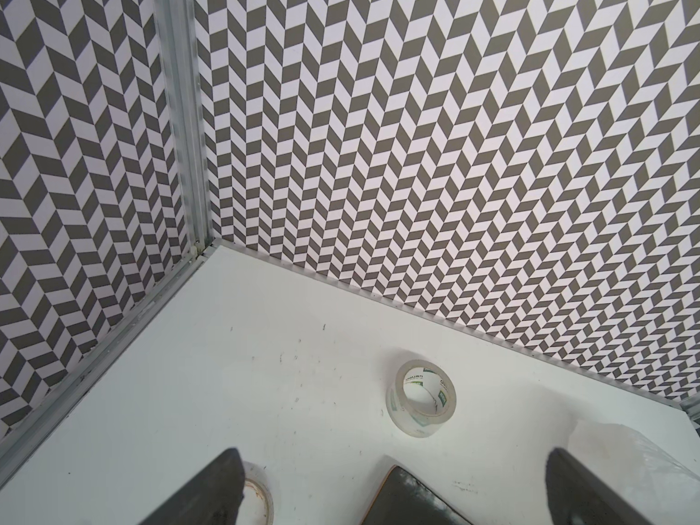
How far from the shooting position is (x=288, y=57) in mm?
438

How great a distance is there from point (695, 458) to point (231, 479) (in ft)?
3.11

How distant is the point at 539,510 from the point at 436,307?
0.36 m

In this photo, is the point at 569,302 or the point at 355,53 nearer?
the point at 355,53

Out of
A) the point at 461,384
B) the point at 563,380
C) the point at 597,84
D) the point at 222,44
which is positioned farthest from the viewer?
the point at 563,380

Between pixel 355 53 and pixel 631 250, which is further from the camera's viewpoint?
pixel 631 250

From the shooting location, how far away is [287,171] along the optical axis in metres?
0.54

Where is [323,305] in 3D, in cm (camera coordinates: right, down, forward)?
(-4.5, 8.2, 59.9)

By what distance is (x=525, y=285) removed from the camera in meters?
0.56

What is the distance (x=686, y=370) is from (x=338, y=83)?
91.4 centimetres

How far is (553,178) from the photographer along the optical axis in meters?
0.44

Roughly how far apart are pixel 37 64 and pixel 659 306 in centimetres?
91.6

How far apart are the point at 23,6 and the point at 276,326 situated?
40.4 centimetres

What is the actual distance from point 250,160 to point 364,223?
0.21 meters

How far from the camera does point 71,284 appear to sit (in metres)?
0.42

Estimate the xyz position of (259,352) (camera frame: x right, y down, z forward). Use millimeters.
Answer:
(-141, 138, 500)

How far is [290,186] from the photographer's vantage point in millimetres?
557

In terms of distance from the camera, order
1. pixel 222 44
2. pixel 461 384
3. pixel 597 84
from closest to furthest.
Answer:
pixel 597 84 → pixel 222 44 → pixel 461 384

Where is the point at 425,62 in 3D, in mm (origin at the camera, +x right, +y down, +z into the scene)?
(101, -238, 403)

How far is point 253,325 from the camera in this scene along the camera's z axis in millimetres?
531

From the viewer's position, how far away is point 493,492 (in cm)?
41.0

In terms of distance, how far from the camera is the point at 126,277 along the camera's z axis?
1.666 ft
